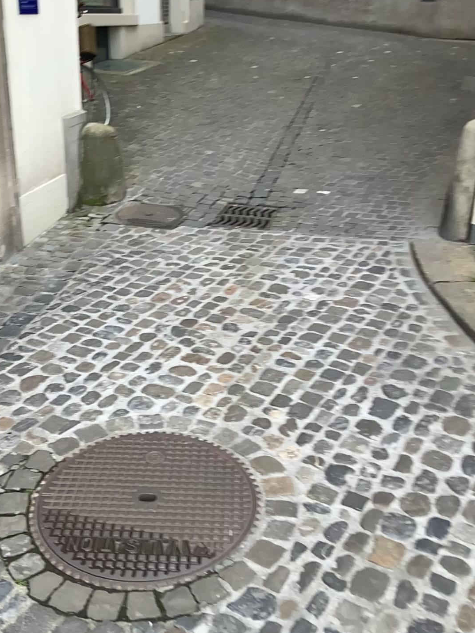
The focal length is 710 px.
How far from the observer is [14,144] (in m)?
4.05

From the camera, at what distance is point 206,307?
3.54 m

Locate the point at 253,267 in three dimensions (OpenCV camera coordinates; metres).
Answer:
(0.09, -0.28, 4.04)

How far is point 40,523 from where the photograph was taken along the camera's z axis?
212 centimetres

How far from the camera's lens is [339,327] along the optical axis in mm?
3349

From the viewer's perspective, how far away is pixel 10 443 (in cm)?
248

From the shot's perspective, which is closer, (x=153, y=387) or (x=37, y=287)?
(x=153, y=387)

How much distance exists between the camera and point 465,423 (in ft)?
8.81

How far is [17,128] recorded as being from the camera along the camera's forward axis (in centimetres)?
411

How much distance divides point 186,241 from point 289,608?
9.65ft

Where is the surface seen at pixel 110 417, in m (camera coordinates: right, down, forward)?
(-0.48, 0.38, 2.66)

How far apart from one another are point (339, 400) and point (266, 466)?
0.51 m

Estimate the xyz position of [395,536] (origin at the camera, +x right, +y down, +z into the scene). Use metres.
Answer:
(0.47, 0.65, 2.12)

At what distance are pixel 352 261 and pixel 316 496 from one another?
6.89 feet

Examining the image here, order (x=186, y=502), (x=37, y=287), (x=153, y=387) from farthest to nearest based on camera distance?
(x=37, y=287)
(x=153, y=387)
(x=186, y=502)

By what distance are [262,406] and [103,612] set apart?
1092mm

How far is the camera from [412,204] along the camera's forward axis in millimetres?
4994

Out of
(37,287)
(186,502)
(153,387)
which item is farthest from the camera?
(37,287)

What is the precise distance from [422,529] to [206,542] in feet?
2.14

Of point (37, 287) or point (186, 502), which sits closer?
point (186, 502)

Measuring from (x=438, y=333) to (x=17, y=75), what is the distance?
8.98ft

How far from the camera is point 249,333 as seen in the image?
3.28 metres
